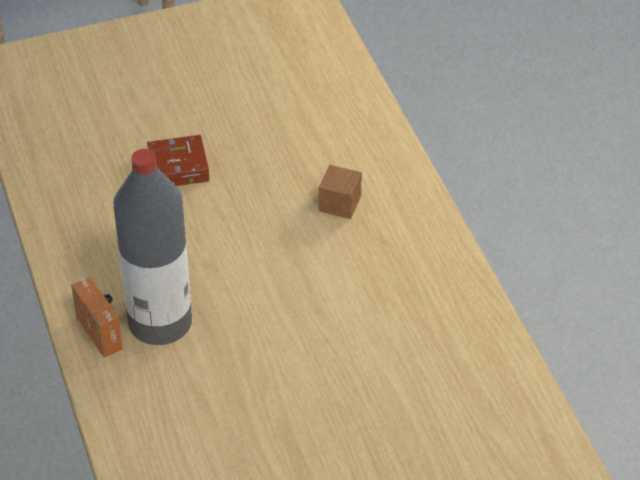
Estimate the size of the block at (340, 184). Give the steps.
Real size ≈ 6.8 cm
Endpoints: (334, 214), (345, 168)
Size in the image = √((345 − 334)² + (214 − 168)²) = 47 px
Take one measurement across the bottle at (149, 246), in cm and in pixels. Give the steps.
Real size ≈ 8.6 cm
Endpoints: (119, 249), (185, 244)
Size in the image = √((185 − 119)² + (249 − 244)²) = 66 px
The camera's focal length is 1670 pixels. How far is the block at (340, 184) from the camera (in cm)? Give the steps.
Depth = focal length × real size / size in the image = 1670 × 6.8 / 47 = 241.6 cm
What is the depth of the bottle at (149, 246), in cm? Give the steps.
Depth = focal length × real size / size in the image = 1670 × 8.6 / 66 = 217.6 cm
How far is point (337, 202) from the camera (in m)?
2.401
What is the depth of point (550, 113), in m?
3.874
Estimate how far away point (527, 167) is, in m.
3.751
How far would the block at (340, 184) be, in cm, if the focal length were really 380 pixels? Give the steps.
Depth = focal length × real size / size in the image = 380 × 6.8 / 47 = 55.0 cm
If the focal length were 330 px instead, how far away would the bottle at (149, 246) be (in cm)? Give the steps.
Depth = focal length × real size / size in the image = 330 × 8.6 / 66 = 43.0 cm
